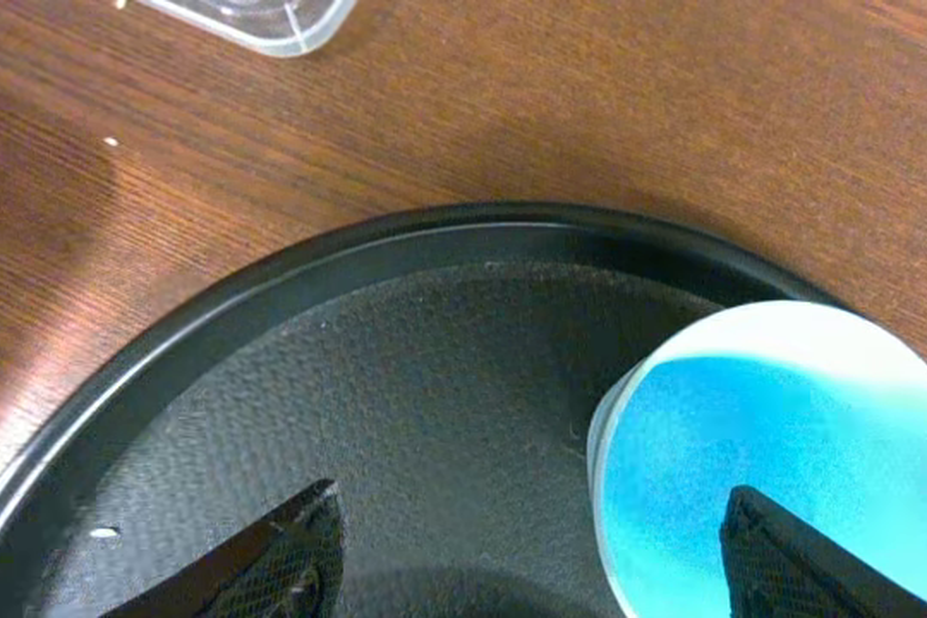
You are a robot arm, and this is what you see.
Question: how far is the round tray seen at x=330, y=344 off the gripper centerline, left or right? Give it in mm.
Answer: Left by 70 millimetres

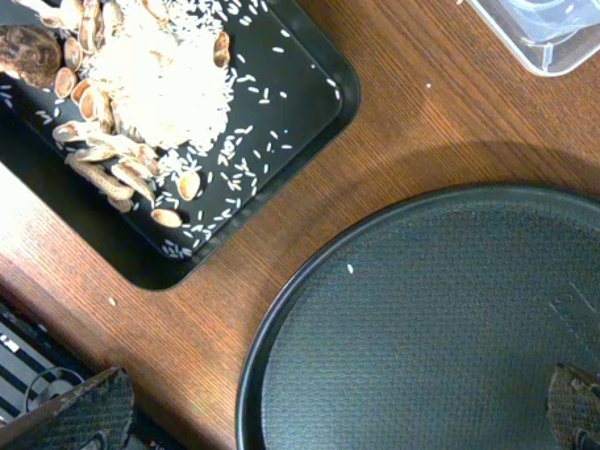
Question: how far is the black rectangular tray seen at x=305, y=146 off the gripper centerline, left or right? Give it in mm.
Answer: Left by 26 millimetres

